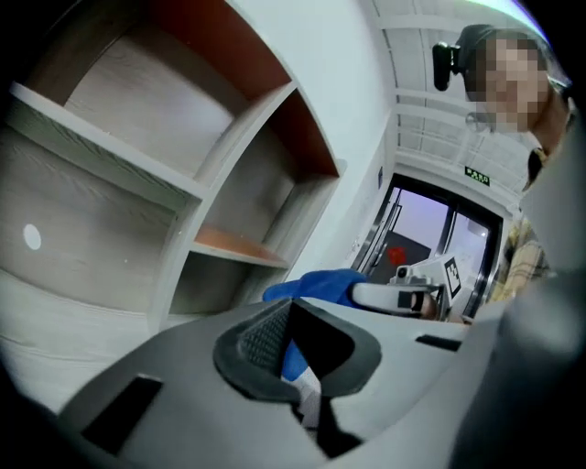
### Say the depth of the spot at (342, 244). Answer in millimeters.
1185

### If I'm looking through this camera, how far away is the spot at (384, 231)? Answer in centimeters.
209.3

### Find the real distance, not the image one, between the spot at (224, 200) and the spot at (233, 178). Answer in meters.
0.054

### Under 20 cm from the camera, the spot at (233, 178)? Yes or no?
No.

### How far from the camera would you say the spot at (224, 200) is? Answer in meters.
0.291

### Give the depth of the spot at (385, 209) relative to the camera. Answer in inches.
71.3

